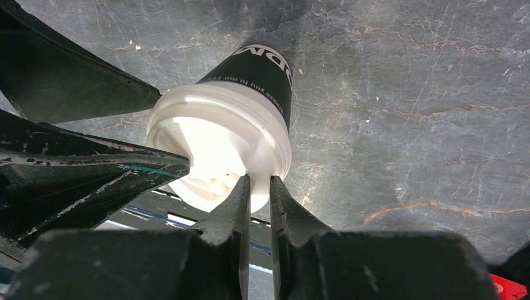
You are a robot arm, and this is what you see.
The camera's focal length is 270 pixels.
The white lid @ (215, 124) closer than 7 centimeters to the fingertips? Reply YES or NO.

YES

